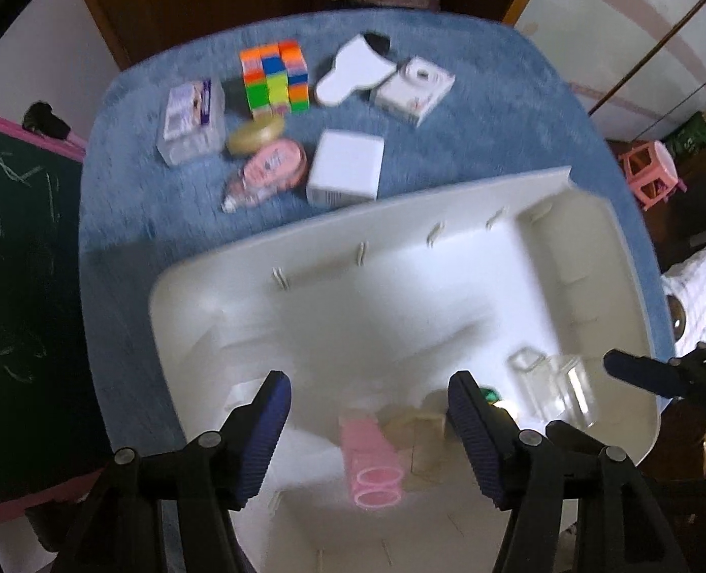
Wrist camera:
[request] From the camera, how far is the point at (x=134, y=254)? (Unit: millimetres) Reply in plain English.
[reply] The depth of the point at (x=134, y=254) is 223 millimetres.
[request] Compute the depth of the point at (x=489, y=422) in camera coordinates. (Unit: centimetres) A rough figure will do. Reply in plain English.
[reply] The z-distance from the camera to the point at (x=489, y=422) is 8 centimetres.
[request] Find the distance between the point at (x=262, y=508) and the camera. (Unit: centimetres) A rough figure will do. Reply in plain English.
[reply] The point at (x=262, y=508) lies at roughly 16 centimetres from the camera.
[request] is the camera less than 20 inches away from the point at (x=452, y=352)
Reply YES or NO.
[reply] YES
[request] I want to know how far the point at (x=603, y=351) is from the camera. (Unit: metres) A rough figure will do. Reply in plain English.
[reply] Looking through the camera, the point at (x=603, y=351) is about 0.21 metres away.
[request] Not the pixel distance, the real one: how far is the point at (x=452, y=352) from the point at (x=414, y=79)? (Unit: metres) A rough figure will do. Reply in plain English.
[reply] The distance from the point at (x=452, y=352) to the point at (x=414, y=79) is 0.26 metres.
